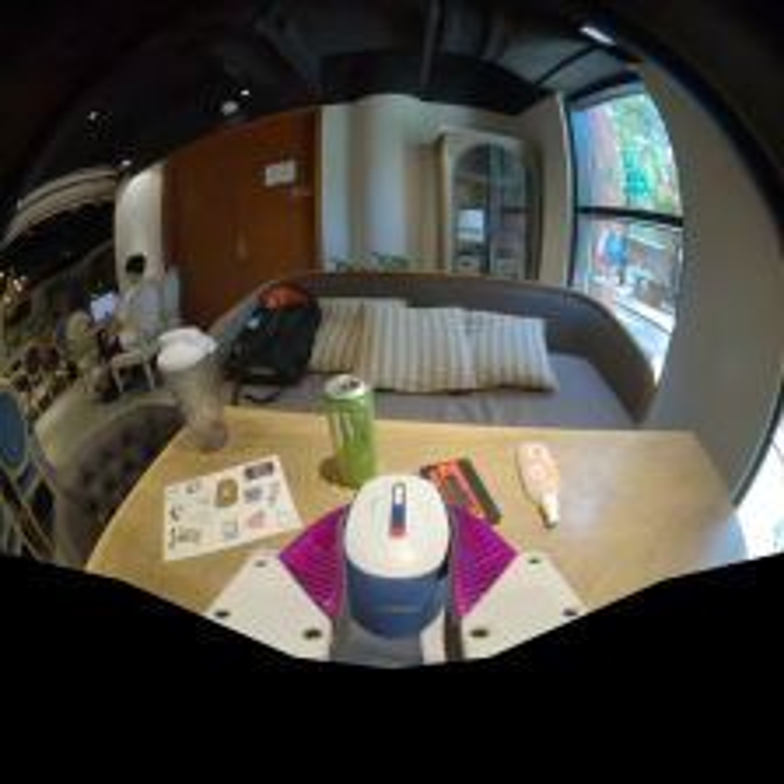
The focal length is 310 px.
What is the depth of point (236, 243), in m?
2.610
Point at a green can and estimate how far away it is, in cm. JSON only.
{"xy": [351, 428], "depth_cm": 36.8}
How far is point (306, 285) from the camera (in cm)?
149.8
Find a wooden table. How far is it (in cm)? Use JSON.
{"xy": [614, 526], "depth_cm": 31.9}
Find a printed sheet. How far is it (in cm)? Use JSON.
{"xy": [232, 505], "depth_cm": 38.1}
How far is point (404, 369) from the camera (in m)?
1.122
